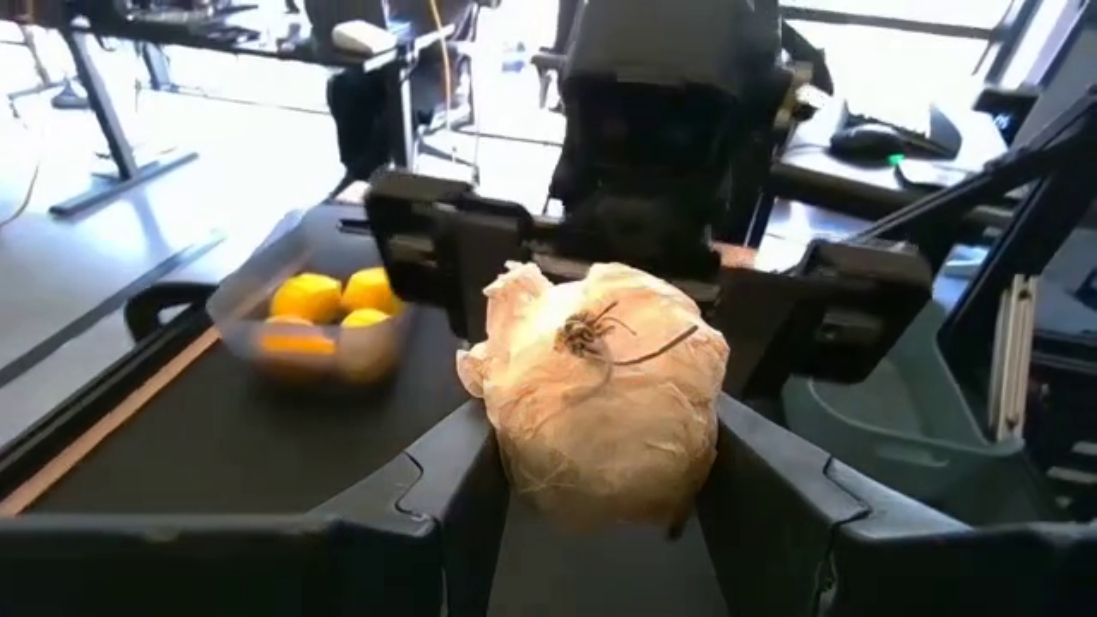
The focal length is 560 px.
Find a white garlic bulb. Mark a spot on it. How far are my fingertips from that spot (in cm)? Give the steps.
Where the fingertips would meet: pixel (604, 411), depth ≈ 11.0 cm
White garlic bulb: pixel (599, 386), depth ≈ 8.5 cm
Ahead = object depth − fingertip depth = 8.5 − 11.0 = -2.5 cm
Right of the fingertips ≈ -0.3 cm
Down from the fingertips ≈ -0.8 cm
Distance = √(ahead² + right² + down²) = √((-2.5)² + (-0.3)² + (-0.8)²) = 2.6 cm
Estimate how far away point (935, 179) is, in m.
0.76
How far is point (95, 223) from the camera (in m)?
2.17
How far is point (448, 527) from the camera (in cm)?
6.0
